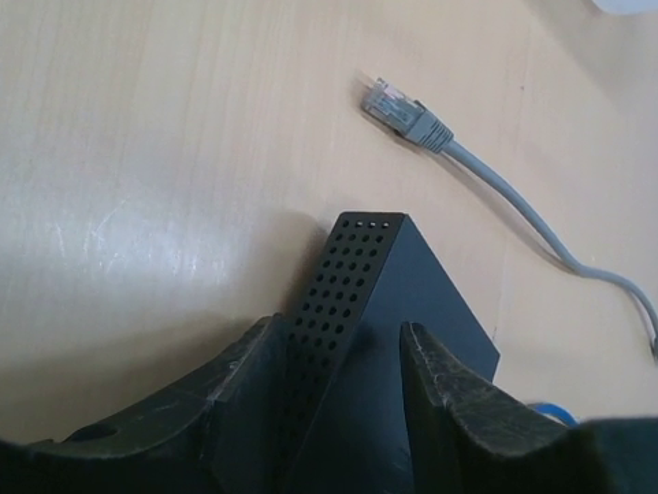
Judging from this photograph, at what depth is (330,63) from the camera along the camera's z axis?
186 millimetres

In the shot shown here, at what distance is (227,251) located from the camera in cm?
15.5

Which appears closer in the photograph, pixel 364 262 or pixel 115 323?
pixel 115 323

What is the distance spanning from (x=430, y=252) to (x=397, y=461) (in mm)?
68

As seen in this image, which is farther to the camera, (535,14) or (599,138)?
(599,138)

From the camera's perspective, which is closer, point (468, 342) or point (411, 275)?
point (411, 275)

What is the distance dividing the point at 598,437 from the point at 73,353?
0.12m

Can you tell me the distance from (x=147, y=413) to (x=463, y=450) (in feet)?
0.17

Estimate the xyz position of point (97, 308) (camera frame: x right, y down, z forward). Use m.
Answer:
(-0.055, 0.015, 0.130)

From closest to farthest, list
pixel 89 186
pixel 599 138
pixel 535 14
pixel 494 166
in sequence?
1. pixel 89 186
2. pixel 494 166
3. pixel 535 14
4. pixel 599 138

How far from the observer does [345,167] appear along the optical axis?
0.624 feet

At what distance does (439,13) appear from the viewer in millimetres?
234

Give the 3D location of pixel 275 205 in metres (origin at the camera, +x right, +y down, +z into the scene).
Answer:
(-0.016, -0.012, 0.168)

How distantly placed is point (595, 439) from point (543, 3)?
340mm

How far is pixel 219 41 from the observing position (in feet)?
0.51

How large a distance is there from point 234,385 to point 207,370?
0.01 m

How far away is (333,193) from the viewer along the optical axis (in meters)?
0.19

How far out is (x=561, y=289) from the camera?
33.2cm

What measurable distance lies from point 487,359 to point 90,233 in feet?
0.50

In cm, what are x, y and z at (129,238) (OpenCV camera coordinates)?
(-4.9, -0.2, 13.5)

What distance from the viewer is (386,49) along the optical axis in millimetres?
207

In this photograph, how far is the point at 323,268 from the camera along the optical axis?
167 millimetres

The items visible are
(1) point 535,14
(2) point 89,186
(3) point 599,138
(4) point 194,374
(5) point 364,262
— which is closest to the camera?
(4) point 194,374
